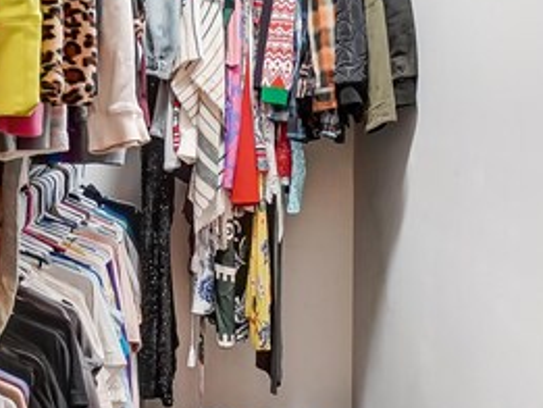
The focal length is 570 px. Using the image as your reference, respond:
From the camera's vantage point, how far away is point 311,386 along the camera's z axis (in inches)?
83.1

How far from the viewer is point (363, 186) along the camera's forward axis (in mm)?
1886

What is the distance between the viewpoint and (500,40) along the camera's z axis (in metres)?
0.93

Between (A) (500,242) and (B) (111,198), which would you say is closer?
(A) (500,242)

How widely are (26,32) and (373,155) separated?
136 centimetres

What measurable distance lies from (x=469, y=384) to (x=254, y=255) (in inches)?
27.6

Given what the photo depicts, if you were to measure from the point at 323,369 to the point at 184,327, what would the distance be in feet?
1.65

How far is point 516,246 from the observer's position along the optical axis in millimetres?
908

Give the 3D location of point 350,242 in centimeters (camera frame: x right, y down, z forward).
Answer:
(27, 12, 204)

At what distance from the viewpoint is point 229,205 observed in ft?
5.20

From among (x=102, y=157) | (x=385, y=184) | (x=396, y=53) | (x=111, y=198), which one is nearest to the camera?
(x=102, y=157)

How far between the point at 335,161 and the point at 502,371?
43.2 inches

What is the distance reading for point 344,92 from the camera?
4.73 feet

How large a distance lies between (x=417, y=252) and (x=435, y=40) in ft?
1.61

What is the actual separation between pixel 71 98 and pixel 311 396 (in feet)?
5.63

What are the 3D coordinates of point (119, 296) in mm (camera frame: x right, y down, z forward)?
(-378, 219, 1449)

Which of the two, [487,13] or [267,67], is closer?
[487,13]

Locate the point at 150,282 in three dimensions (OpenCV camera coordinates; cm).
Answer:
(-36, 22, 173)

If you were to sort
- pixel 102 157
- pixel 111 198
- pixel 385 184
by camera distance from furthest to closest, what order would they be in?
pixel 111 198, pixel 385 184, pixel 102 157

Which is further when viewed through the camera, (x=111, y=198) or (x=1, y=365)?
(x=111, y=198)

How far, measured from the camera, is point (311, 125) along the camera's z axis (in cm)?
158

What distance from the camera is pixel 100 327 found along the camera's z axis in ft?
4.06

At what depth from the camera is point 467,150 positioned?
1086 millimetres
